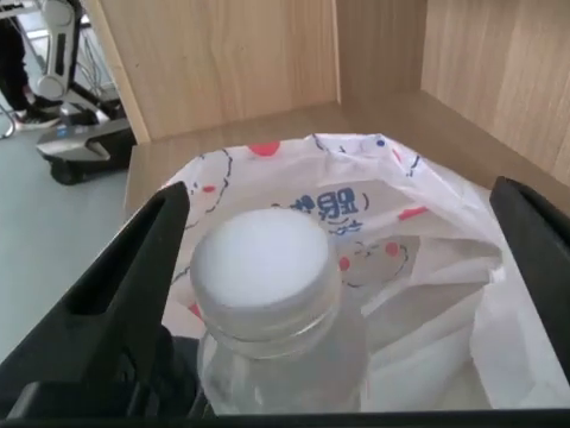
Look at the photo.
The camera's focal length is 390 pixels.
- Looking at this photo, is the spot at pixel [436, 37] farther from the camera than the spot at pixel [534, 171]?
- yes
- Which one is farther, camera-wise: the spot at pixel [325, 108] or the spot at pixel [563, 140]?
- the spot at pixel [325, 108]
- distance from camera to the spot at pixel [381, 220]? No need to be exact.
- 0.32 m
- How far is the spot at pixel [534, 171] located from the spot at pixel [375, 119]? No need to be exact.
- 0.22 m
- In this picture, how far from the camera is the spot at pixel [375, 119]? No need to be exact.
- 0.55 m
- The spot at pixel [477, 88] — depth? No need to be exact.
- 0.50 m
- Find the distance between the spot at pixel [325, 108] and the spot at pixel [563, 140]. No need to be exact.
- 0.32 m
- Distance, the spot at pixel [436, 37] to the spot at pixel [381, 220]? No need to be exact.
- 0.38 m
